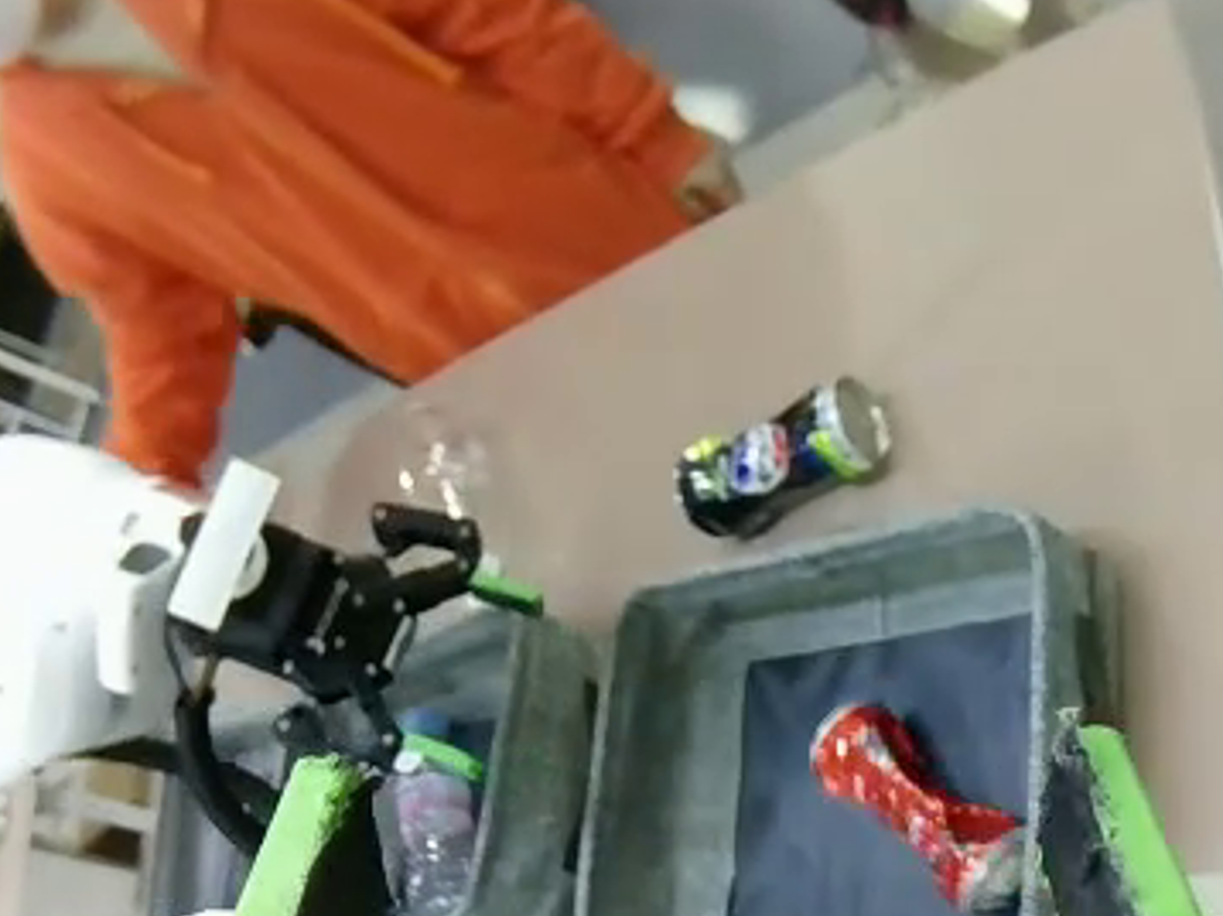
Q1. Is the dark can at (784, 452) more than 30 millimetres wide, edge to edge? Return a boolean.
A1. true

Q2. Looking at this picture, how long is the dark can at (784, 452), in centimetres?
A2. 13.6 centimetres

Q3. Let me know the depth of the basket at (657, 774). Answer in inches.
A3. 28.6 inches

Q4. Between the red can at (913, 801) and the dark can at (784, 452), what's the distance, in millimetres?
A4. 234 millimetres

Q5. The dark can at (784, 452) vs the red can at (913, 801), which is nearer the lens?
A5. the red can

